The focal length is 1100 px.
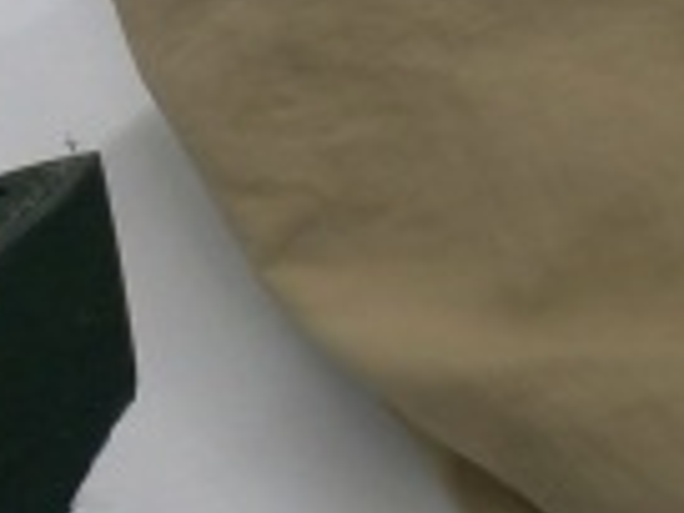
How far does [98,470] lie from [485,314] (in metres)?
0.083

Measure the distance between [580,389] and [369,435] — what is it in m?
0.059

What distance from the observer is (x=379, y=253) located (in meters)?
0.189

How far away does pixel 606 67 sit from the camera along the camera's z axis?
19.1cm

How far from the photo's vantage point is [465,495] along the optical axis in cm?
20.7

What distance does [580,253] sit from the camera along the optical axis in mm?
182

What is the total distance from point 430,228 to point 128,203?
0.282 ft

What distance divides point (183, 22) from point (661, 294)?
96mm

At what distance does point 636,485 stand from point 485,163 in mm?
60

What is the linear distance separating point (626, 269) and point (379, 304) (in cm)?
4.2

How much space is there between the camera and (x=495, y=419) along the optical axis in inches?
6.82

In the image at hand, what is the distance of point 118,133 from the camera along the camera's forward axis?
0.849 feet

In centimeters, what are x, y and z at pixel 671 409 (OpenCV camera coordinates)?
(5.1, 2.4, 16.3)

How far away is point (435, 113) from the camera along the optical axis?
19.0 centimetres

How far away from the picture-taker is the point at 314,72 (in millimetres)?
193

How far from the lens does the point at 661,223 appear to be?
0.184 metres

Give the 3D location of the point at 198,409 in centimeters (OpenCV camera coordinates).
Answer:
(-2.7, 3.0, 22.0)

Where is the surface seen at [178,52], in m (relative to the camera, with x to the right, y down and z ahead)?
(-0.028, -0.036, 0.201)
